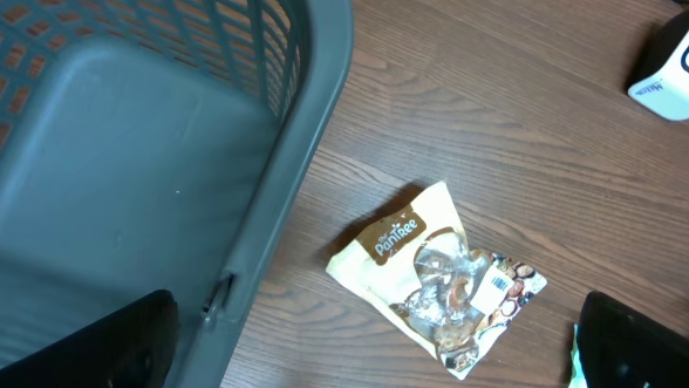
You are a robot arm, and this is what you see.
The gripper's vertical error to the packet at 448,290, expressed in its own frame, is 0.22 meters down.
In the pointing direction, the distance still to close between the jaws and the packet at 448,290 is 0.25 meters.
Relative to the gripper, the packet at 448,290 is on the right.
